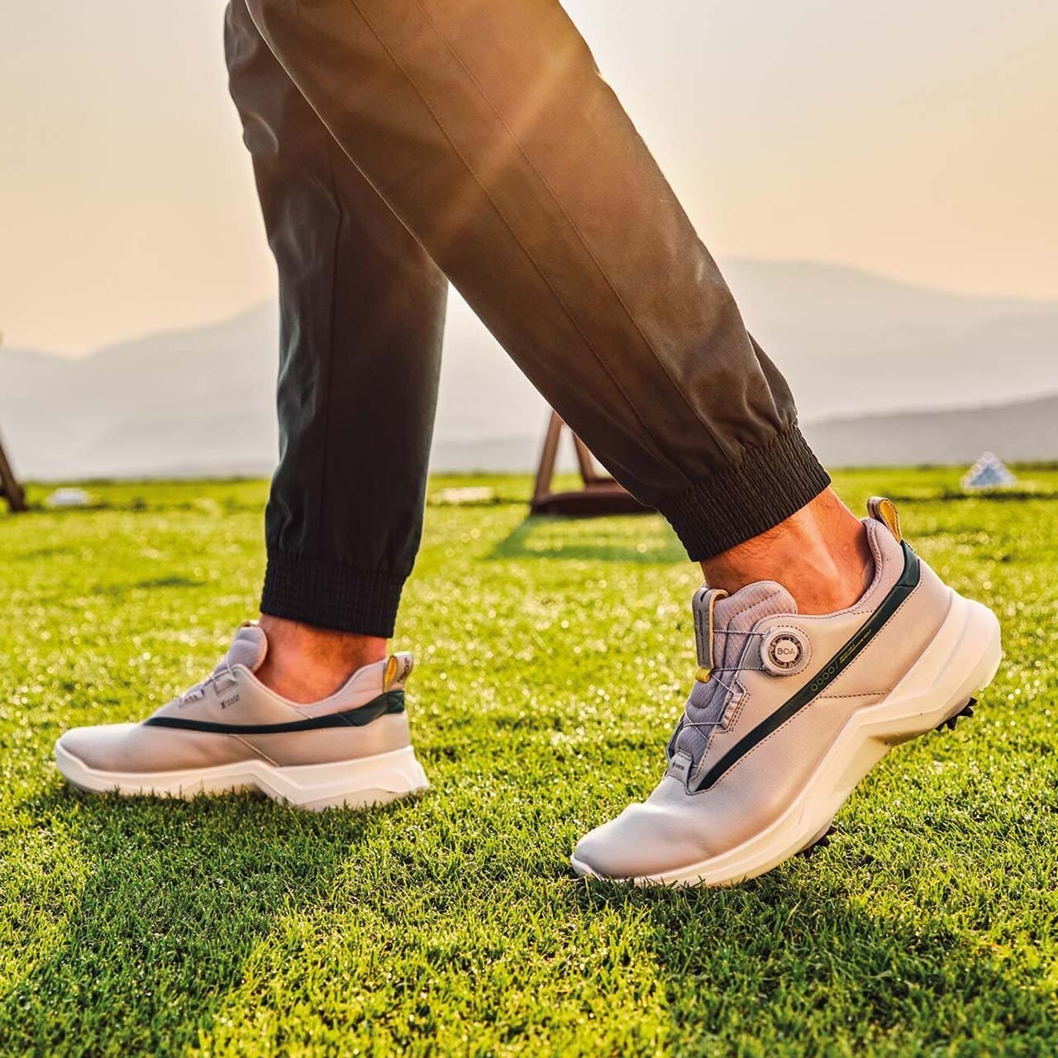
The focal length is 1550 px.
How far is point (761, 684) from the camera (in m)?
0.962
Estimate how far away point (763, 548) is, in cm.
94.7
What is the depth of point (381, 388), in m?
1.161
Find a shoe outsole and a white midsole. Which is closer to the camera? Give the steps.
Shoe outsole: pixel (264, 781), depth ≈ 116.2 cm
White midsole: pixel (861, 747), depth ≈ 97.0 cm
Compare the depths: 97.0 < 116.2
Answer: white midsole
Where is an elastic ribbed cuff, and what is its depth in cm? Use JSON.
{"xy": [747, 495], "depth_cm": 93.1}
